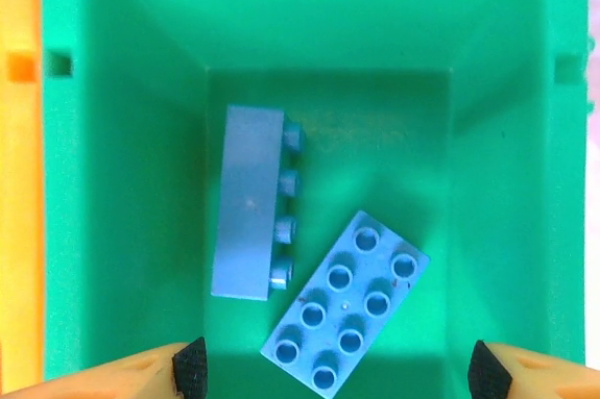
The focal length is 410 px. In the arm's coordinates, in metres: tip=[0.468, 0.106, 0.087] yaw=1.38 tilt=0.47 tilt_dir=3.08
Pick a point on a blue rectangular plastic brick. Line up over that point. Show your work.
Blue rectangular plastic brick: at (369, 271)
Going straight down, the gripper lands at: (344, 311)
Gap right in the picture ≈ 0.010 m
Gap up in the picture ≈ 0.014 m
Picture right, in the arm's axes = (cos(yaw), sin(yaw)) = (cos(1.38), sin(1.38)) = (0.190, 0.982)
Picture up, in the arm's axes = (-sin(yaw), cos(yaw)) = (-0.982, 0.190)
Move = gap right · picture right + gap up · picture up = 0.010 · (0.190, 0.982) + 0.014 · (-0.982, 0.190) = (-0.012, 0.012) m
New position = tip + move = (0.468, 0.106) + (-0.012, 0.012) = (0.456, 0.118) m
Length of the move = √((-0.012)² + 0.012²) = 0.017 m
Lined up before the move (within 0.02 m)? 0.017 < 0.02, so yes
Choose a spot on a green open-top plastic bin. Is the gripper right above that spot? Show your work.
Green open-top plastic bin: at (428, 71)
Going straight down, the gripper lands at: (344, 311)
Gap right in the picture ≈ 0.033 m
Gap up in the picture ≈ 0.092 m
Picture right, in the arm's axes = (cos(yaw), sin(yaw)) = (cos(1.38), sin(1.38)) = (0.190, 0.982)
Picture up, in the arm's axes = (-sin(yaw), cos(yaw)) = (-0.982, 0.190)
Move = gap right · picture right + gap up · picture up = 0.033 · (0.190, 0.982) + 0.092 · (-0.982, 0.190) = (-0.084, 0.050) m
New position = tip + move = (0.468, 0.106) + (-0.084, 0.050) = (0.384, 0.156) m
Length of the move = √((-0.084)² + 0.050²) = 0.098 m
Lined up (within 0.02 m)? 0.098 ≥ 0.02, so no
